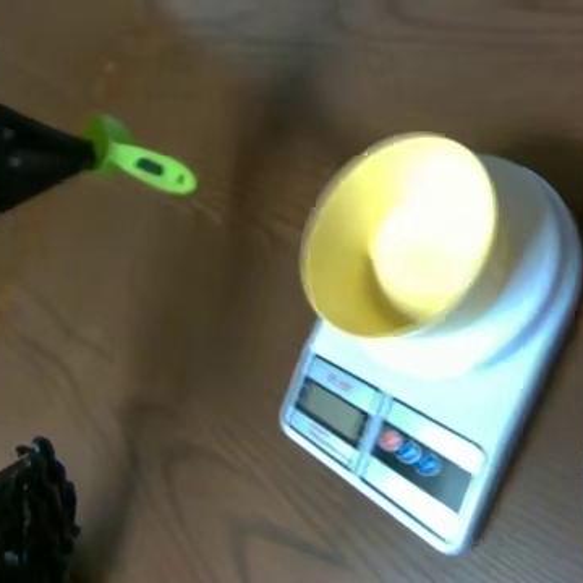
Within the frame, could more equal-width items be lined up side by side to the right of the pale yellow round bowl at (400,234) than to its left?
no
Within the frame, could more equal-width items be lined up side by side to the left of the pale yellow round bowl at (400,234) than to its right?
yes
